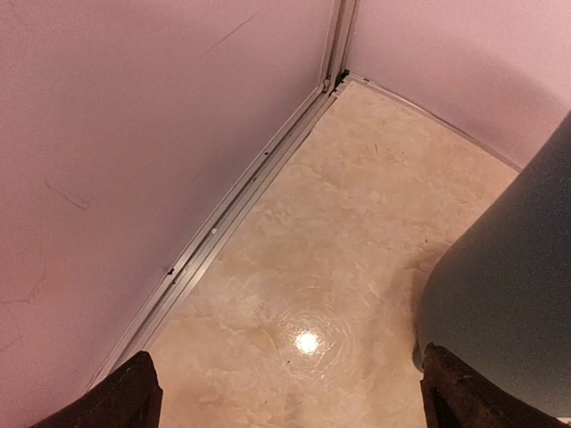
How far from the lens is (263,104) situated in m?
0.368

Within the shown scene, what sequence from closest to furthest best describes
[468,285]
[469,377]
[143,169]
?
[469,377]
[468,285]
[143,169]

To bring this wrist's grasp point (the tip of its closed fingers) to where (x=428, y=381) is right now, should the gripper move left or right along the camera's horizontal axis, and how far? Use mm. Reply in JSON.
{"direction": "right", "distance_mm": 46}

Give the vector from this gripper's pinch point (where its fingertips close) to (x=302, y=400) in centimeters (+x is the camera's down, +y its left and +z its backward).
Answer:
(12.7, -1.5, -17.0)

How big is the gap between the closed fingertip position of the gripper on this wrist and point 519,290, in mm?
140

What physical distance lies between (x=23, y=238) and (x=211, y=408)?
22.0 cm

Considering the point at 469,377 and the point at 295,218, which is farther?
the point at 295,218

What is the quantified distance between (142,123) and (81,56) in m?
0.079

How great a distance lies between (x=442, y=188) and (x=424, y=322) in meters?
0.206

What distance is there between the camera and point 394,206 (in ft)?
1.225

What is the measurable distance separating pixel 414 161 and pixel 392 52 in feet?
0.612

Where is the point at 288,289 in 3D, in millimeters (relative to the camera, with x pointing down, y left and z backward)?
(77, -2, -318)

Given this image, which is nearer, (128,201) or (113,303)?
(128,201)

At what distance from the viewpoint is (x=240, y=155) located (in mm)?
384

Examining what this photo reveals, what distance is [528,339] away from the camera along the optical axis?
12.8 cm

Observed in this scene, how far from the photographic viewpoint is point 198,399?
0.257 m

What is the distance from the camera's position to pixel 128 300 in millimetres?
296

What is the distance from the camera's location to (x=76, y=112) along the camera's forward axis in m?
0.148

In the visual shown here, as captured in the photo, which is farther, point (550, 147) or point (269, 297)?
point (269, 297)

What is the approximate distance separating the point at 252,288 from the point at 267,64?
9.51 inches

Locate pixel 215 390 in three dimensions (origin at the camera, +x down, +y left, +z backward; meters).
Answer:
(0.168, 0.068, -0.264)

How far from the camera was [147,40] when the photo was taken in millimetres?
166

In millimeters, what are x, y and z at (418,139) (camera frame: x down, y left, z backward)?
(-111, -196, -430)

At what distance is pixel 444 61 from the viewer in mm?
396

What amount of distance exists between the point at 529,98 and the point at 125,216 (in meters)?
0.536

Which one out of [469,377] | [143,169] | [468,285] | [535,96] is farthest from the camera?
[535,96]

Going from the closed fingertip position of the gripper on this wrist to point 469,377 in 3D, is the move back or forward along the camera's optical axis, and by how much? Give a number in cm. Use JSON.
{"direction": "back", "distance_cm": 2.7}
